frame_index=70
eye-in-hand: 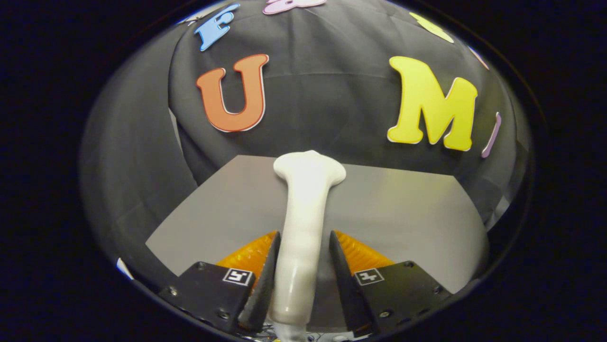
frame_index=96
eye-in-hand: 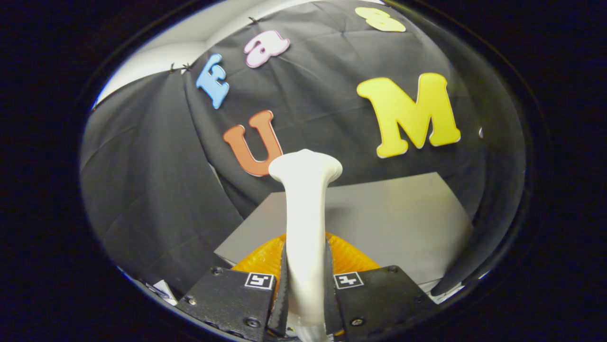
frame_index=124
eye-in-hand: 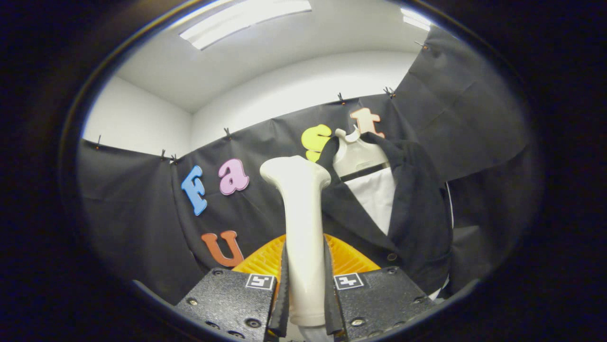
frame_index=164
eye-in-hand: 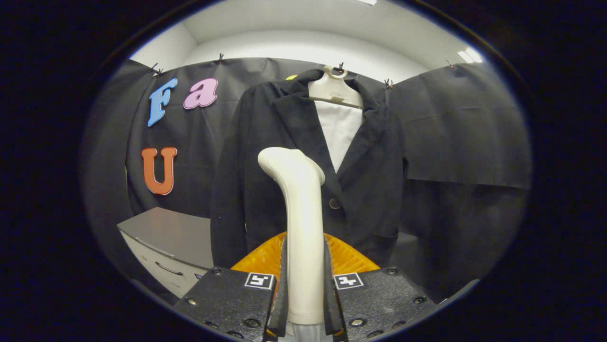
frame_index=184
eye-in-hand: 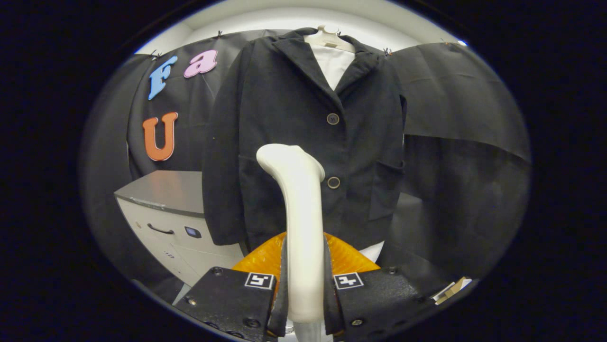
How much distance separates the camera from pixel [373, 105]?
27.1 cm
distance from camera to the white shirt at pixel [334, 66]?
24.9 cm
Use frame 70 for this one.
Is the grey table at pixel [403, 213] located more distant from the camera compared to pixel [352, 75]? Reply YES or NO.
NO
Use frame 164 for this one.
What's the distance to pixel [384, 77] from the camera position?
85.4 cm
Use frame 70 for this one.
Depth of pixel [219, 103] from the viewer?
37.6 cm
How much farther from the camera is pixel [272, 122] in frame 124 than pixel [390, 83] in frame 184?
59.9 cm
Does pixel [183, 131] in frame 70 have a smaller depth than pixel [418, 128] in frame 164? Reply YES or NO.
YES
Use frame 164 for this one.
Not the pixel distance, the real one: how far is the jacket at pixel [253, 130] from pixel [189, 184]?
62.1 cm
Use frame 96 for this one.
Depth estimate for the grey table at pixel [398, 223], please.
20.1 cm
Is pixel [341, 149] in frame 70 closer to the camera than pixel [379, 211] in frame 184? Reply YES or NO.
NO
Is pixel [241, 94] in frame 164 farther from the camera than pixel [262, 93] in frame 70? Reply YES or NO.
YES
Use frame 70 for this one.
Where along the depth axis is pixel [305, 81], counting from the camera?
32.3 cm
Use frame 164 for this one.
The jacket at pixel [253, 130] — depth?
24.3 cm
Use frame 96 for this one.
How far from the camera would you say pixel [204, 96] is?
54.5 cm
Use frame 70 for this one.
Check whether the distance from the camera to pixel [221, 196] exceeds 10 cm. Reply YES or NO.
YES
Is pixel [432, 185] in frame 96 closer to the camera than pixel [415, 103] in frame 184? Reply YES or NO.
YES
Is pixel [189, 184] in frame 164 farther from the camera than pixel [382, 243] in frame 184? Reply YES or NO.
YES
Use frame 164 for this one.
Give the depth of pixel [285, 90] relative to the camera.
26.2 cm
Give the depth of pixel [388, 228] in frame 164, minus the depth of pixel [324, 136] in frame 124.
-54.5 cm
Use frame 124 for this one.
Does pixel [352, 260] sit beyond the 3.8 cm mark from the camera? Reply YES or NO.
YES
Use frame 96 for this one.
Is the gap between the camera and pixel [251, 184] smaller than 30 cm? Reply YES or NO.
NO
